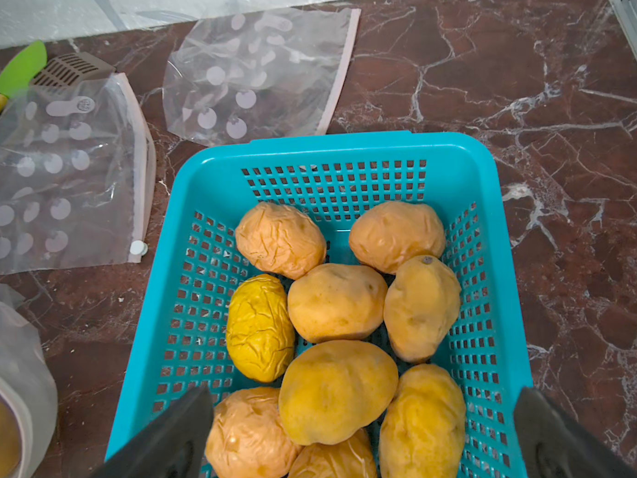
If one arm comes in from the left edge of the photo and another from the right, which arm is farther from the potato at column 424, row 422, right or left? -> Left.
Which way should a virtual pan shift the view, left or right, so that the potato at column 424, row 422 drifts toward the edge? -> Left.
